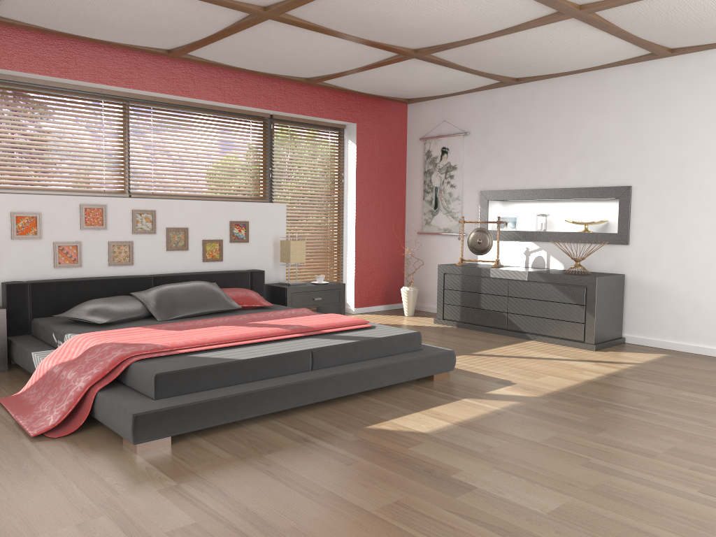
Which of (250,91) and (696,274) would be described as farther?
(250,91)

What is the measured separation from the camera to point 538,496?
2.36 meters

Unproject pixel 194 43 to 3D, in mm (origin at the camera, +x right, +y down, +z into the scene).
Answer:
(-1240, -1705, 4689)

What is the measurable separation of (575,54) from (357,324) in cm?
267

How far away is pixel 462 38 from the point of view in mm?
4494

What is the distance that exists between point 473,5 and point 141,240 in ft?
10.4

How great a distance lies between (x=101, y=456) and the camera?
2699mm

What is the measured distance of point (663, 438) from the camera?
3.01 metres

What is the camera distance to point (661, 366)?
14.9 feet

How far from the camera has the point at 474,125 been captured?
659 centimetres

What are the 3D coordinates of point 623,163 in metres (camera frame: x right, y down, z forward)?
(2.32, -0.91, 5.41)

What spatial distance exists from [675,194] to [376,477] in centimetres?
391

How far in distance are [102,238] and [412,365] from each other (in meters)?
2.75

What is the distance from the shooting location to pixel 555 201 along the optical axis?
619 cm

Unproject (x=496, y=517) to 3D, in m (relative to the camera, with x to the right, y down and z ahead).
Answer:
(0.49, 0.88, 2.18)

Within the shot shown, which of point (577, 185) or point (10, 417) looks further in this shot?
point (577, 185)

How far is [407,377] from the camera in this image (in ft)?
12.6

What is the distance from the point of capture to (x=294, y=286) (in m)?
5.77

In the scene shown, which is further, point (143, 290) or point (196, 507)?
point (143, 290)

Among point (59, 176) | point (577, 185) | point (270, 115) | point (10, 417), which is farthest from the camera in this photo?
point (270, 115)

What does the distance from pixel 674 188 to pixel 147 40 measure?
431cm

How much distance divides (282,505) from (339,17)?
306 cm

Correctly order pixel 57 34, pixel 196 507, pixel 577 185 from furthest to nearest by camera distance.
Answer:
pixel 577 185, pixel 57 34, pixel 196 507
